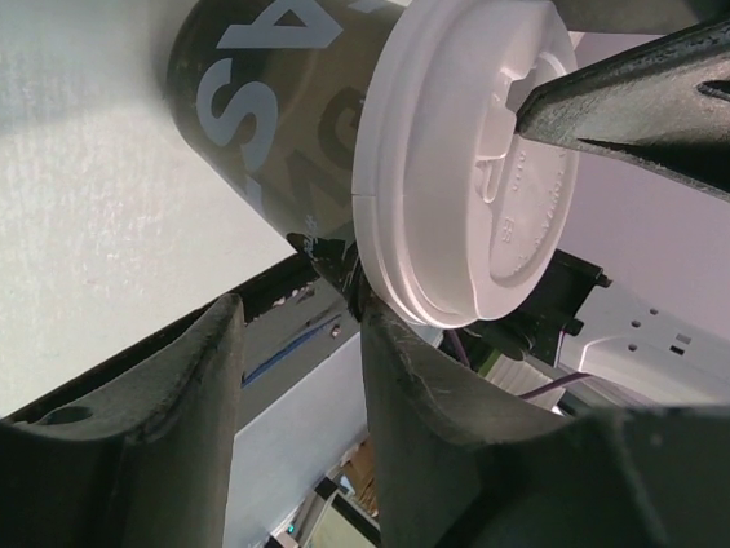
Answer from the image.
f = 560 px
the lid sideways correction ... 3.1 centimeters to the right
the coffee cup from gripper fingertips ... 5.5 centimeters
